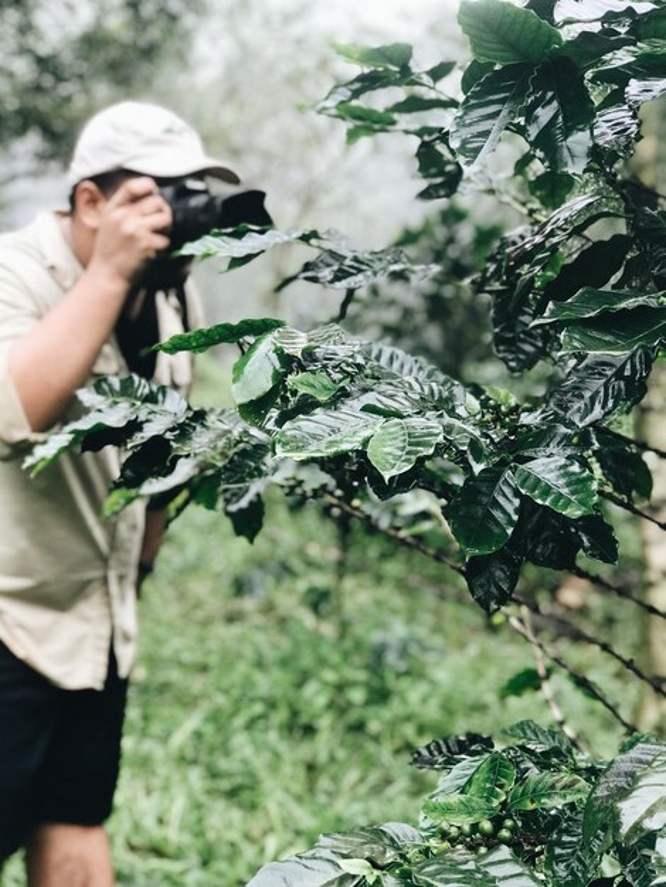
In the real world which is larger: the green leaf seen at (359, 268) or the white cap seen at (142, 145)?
In real life, the white cap.

